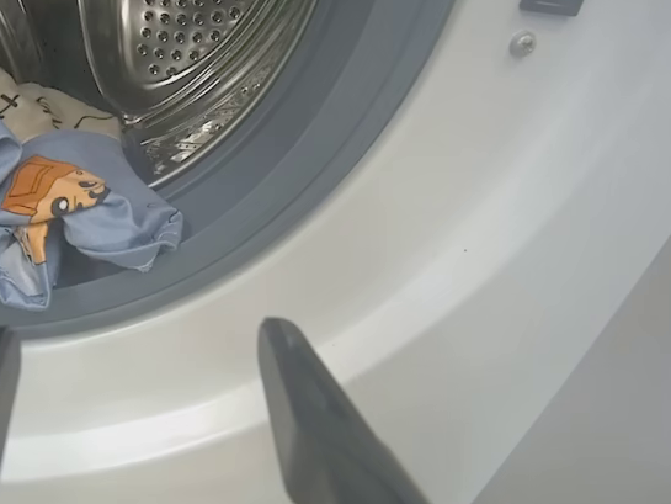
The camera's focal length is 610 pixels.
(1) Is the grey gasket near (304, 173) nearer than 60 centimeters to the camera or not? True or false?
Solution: True
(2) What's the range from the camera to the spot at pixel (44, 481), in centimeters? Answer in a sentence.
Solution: The distance from the camera to the spot at pixel (44, 481) is 26.9 centimeters.
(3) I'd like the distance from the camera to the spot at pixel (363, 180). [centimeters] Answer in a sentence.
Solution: The estimated depth of the spot at pixel (363, 180) from the camera is 24.4 centimeters.
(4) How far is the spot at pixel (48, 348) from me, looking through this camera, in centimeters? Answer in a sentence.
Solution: From where the picture was taken, the spot at pixel (48, 348) is about 24.4 centimeters away.
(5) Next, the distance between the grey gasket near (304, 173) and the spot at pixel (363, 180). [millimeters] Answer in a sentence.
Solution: The distance from the grey gasket near (304, 173) to the spot at pixel (363, 180) is 27 millimeters.
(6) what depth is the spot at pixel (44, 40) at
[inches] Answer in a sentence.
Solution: In this image, the depth of the spot at pixel (44, 40) is roughly 19.5 inches.
